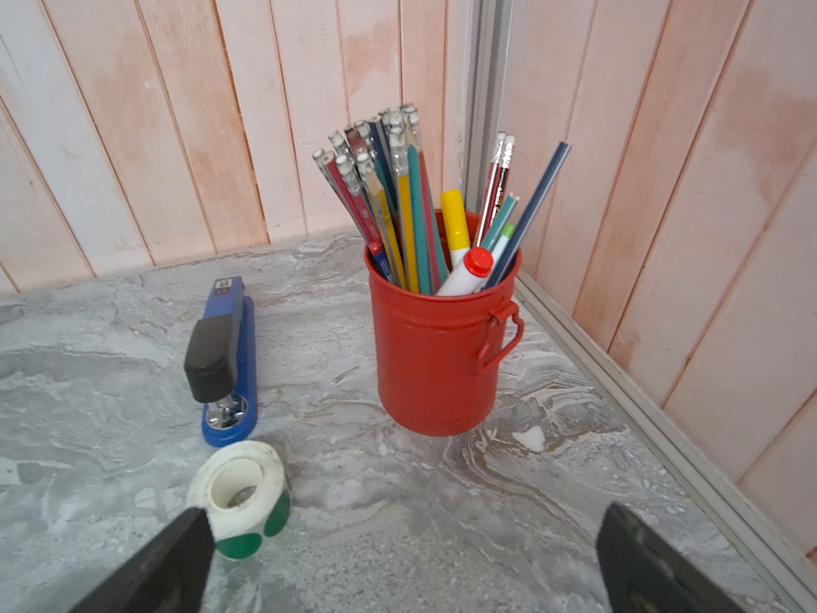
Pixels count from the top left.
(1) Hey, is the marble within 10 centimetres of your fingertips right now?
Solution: no
